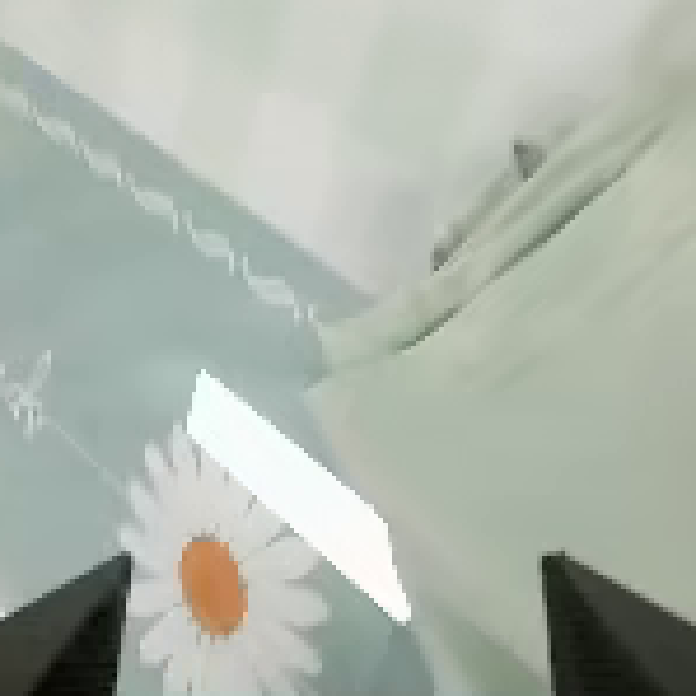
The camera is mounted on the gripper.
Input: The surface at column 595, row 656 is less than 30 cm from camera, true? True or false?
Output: True
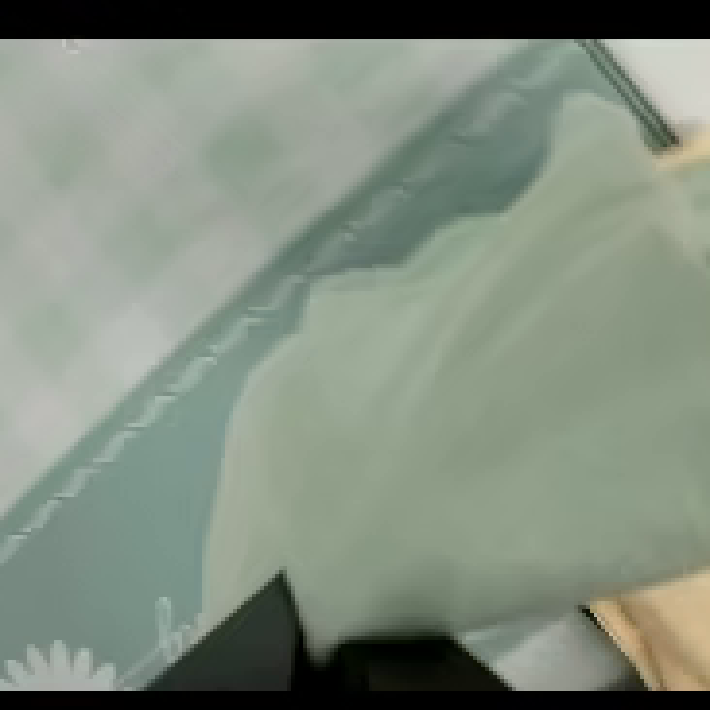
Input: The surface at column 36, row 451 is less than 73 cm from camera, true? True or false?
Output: True
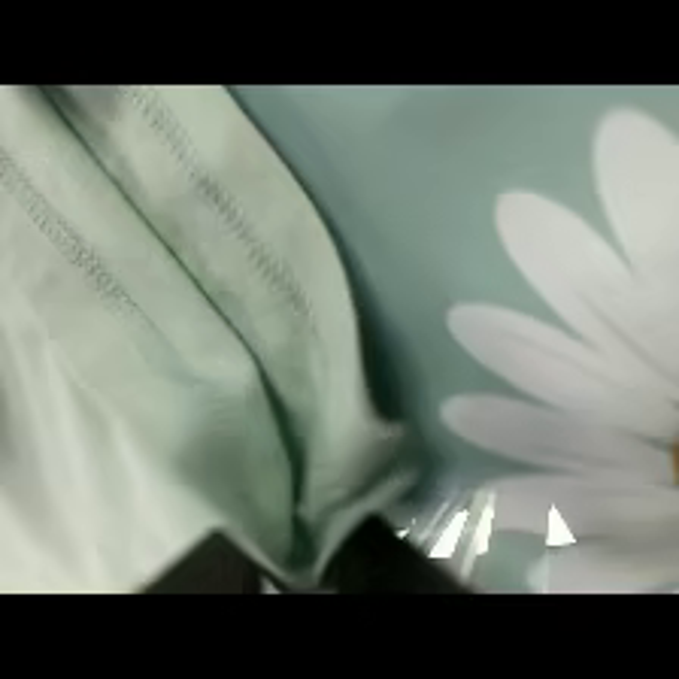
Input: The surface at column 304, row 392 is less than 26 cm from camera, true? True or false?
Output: True
